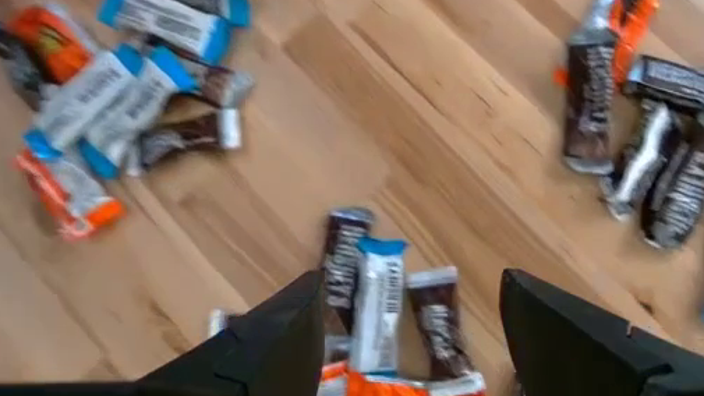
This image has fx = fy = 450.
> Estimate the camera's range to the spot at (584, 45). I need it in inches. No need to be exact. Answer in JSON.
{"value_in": 11}
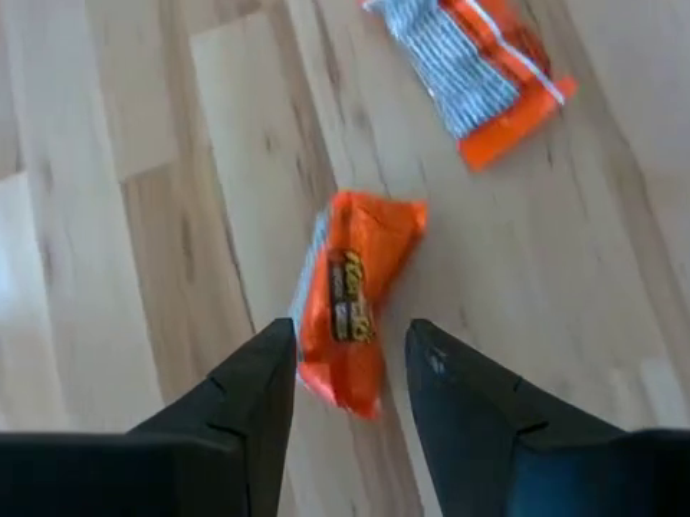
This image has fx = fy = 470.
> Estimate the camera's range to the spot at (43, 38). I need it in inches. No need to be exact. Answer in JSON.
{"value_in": 8}
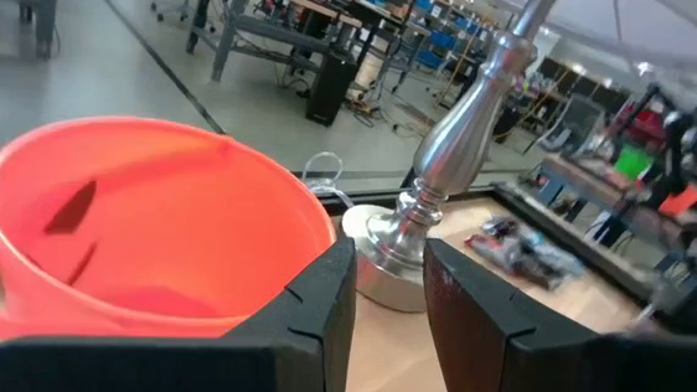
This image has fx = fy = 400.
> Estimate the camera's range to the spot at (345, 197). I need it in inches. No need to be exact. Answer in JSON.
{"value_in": 19}
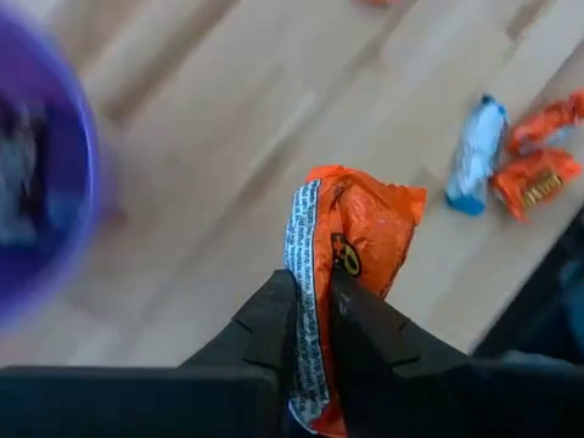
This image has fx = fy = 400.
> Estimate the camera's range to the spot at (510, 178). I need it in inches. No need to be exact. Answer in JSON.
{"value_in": 12}
